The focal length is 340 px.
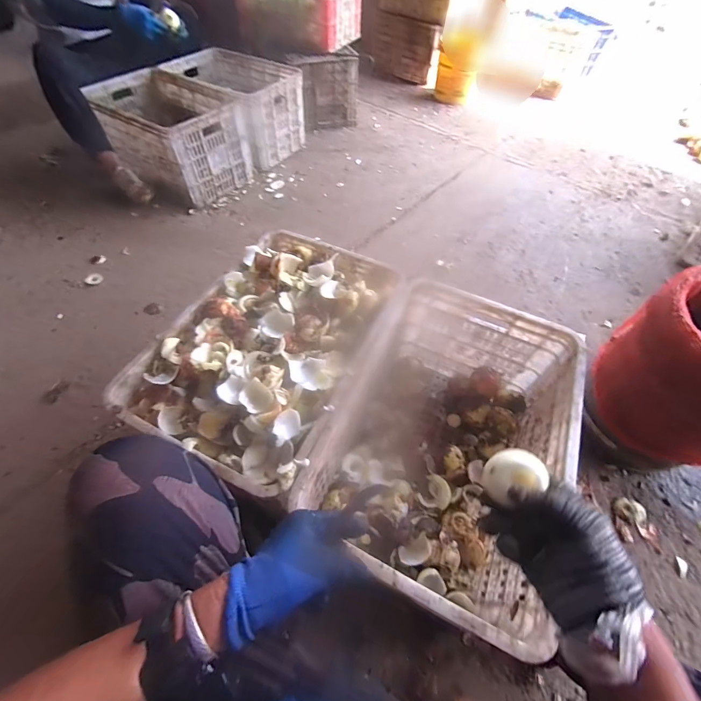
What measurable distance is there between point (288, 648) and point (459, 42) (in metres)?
2.80

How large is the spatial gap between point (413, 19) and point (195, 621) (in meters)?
2.89

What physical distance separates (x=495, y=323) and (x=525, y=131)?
172.6cm

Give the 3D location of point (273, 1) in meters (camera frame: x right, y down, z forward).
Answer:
(-0.362, -1.649, 1.598)

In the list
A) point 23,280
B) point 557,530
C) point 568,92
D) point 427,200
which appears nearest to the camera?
point 557,530

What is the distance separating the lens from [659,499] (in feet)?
2.45

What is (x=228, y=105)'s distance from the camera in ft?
4.19

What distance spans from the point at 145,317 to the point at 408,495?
89.7 centimetres

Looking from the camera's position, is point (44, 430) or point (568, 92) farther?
point (568, 92)

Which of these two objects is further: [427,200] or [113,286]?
[427,200]

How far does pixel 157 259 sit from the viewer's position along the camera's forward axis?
119.0 centimetres

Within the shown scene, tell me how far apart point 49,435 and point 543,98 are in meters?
2.86

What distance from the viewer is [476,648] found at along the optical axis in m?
0.60

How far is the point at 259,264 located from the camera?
0.74 metres

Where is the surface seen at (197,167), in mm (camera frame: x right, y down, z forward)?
(-580, -690, 1280)

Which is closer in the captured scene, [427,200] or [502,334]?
[502,334]

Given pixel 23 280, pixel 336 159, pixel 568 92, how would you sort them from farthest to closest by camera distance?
1. pixel 568 92
2. pixel 336 159
3. pixel 23 280

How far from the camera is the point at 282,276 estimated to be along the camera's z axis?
2.352 ft

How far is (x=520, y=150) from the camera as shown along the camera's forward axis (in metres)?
1.67

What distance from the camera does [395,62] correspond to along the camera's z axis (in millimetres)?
2254

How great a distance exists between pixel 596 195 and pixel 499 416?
126.0 centimetres

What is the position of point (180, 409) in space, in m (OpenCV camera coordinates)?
(-0.292, 0.102, 0.581)

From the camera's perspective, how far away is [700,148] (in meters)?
1.65
